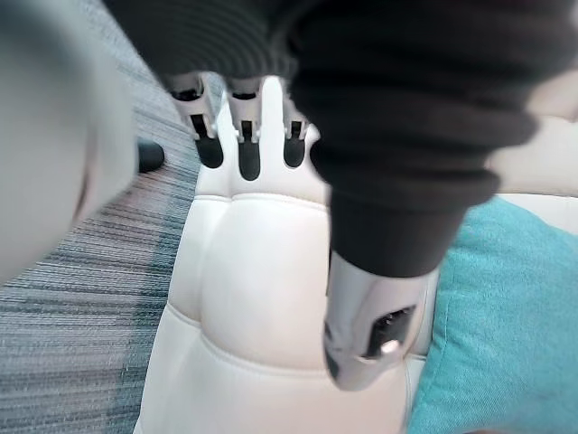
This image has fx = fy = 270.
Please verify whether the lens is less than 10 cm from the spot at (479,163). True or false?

True

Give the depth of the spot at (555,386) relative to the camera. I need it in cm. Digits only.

35.6

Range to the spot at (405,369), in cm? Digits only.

36.8

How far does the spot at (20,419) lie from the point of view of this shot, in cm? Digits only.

43.8

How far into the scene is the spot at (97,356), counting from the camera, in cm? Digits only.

50.7

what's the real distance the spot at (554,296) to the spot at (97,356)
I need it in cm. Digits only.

75.5

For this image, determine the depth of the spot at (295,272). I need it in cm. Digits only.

32.5

